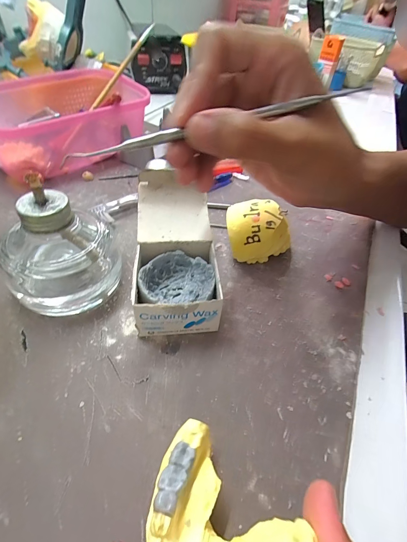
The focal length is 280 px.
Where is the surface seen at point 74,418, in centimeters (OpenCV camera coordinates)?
(-6.9, 7.9, 14.9)

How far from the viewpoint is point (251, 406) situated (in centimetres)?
16.1

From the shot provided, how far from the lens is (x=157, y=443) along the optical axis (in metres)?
0.145

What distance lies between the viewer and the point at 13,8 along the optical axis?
0.370m

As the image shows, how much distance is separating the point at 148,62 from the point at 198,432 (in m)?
0.602

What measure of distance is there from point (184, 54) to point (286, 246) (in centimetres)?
47.2

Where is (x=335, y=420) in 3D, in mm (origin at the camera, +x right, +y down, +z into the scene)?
(74, 84, 158)

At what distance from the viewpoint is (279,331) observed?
0.196 meters

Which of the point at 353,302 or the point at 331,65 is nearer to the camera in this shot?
the point at 353,302

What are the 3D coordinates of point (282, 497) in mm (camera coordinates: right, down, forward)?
(37, 108, 133)

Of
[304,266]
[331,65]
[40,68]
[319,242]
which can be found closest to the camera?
[304,266]

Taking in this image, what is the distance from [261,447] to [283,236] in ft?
0.502

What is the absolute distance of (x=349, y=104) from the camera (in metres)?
0.615

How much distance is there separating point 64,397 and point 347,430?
157mm

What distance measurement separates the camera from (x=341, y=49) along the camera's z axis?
24.88 inches

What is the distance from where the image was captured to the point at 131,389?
16.2 cm

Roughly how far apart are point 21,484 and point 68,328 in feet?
0.271

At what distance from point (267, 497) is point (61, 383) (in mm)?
123

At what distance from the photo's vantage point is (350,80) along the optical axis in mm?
685

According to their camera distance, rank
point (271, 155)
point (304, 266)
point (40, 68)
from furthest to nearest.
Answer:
point (40, 68) → point (304, 266) → point (271, 155)

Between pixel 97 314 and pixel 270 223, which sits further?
pixel 270 223

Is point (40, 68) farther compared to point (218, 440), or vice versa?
point (40, 68)

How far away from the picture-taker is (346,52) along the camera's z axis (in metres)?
0.640
